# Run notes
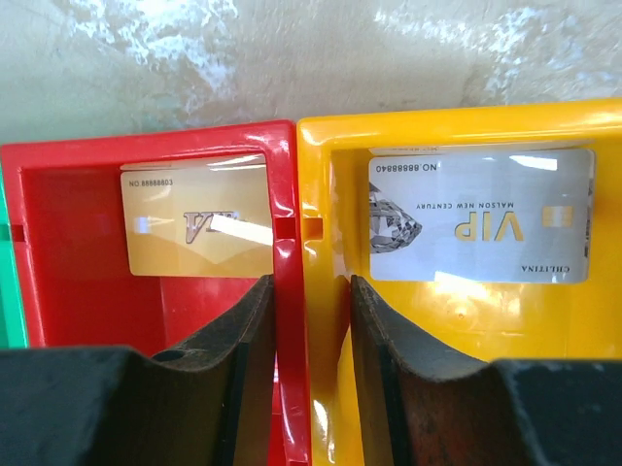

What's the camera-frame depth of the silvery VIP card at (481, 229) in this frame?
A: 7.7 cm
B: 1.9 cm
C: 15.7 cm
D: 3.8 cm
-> C
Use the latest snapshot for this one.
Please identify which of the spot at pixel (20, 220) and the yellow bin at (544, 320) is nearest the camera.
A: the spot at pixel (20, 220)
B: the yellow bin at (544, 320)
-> A
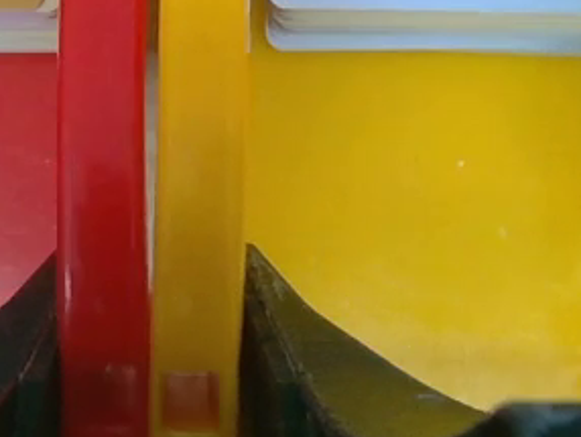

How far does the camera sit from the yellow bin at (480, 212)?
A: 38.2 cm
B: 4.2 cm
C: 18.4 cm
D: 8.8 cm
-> C
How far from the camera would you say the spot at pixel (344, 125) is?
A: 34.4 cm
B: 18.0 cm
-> B
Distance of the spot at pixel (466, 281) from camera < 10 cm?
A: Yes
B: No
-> B
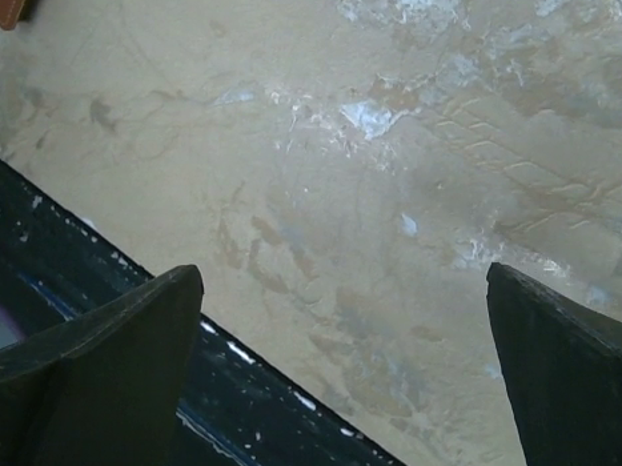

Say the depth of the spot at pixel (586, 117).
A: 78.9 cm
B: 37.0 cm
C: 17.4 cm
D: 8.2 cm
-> C
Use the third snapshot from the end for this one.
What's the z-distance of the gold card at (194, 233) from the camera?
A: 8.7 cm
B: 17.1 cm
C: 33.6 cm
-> B
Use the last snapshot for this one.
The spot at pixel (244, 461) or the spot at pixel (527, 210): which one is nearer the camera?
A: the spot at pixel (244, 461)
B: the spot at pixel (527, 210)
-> B
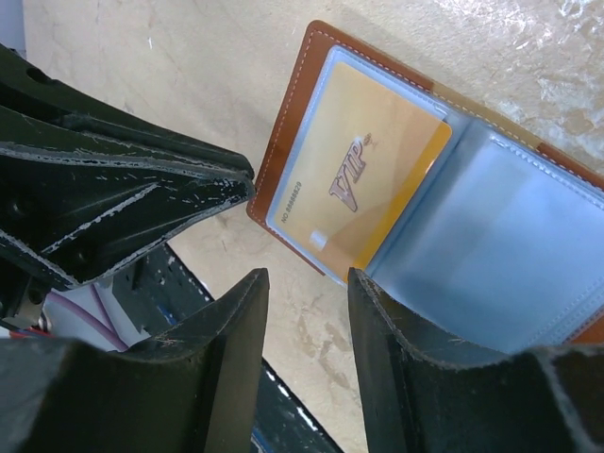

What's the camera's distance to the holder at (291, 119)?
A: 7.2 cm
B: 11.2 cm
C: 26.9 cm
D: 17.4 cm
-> D
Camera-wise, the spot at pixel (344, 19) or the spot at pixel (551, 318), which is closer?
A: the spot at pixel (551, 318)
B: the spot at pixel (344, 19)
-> A
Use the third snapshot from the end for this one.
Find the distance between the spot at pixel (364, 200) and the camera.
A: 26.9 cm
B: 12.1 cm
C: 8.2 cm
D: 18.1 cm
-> D
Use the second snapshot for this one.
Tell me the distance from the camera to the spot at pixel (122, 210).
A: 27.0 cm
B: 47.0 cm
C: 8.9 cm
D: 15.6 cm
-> C
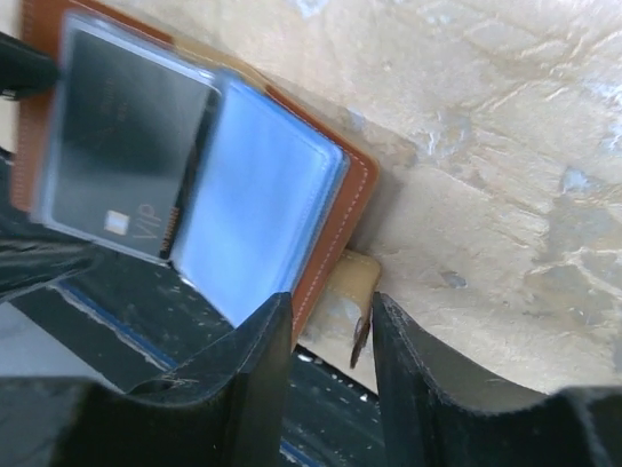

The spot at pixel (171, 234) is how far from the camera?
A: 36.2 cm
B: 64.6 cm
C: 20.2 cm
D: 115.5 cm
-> C
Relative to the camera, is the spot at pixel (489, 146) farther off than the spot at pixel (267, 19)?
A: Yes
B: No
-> B
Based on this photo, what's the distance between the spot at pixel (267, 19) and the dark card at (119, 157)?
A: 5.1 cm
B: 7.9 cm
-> B
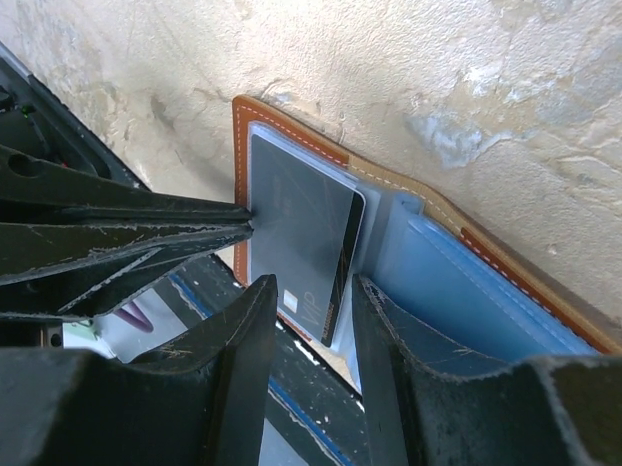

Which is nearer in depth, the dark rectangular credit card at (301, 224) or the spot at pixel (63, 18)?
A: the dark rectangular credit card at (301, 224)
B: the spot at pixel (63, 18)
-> A
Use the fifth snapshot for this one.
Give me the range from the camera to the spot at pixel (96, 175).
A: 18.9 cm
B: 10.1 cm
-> A
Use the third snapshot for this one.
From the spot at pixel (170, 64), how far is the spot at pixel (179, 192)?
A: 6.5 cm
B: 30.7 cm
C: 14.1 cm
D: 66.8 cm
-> A
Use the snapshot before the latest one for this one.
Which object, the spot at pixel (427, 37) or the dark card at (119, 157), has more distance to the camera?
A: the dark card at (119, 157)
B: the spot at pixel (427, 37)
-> A
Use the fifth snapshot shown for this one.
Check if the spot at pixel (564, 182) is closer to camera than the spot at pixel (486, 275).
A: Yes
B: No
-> A
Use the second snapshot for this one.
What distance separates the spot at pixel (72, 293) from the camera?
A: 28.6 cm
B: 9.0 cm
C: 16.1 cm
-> B
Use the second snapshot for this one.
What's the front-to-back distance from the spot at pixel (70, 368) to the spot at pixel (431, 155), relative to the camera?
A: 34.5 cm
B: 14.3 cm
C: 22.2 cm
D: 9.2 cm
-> D
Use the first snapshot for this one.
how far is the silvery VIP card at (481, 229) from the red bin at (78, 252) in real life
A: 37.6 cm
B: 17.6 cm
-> B
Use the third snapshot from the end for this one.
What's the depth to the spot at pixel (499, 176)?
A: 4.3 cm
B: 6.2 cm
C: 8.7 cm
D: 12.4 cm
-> D
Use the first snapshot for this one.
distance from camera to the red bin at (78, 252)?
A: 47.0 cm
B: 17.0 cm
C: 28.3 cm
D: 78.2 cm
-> B
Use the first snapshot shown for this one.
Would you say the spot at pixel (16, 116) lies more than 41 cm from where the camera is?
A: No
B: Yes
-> A
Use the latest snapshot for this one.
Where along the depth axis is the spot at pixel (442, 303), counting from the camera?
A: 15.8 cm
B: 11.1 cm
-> B
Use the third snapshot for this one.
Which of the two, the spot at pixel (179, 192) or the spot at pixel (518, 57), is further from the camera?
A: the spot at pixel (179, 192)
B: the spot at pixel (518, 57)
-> A
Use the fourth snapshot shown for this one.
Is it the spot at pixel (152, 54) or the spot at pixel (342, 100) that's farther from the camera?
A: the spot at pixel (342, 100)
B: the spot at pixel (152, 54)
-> B
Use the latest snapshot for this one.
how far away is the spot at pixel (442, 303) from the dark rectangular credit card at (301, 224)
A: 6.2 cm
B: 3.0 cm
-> A
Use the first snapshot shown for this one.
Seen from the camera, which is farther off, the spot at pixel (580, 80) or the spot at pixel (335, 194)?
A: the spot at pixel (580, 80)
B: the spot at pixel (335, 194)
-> A
